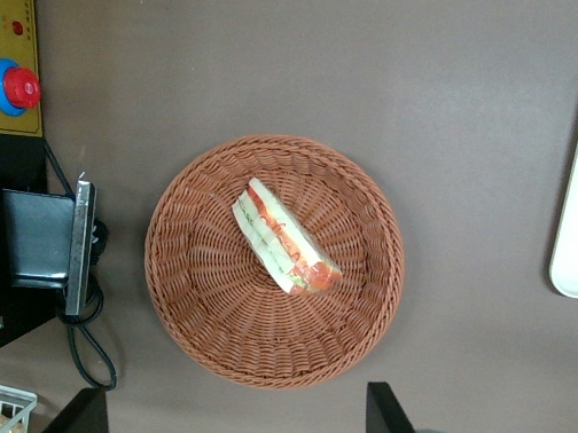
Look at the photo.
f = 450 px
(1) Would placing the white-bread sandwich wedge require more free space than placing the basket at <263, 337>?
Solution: no
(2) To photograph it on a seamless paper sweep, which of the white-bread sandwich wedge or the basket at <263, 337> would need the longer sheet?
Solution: the basket
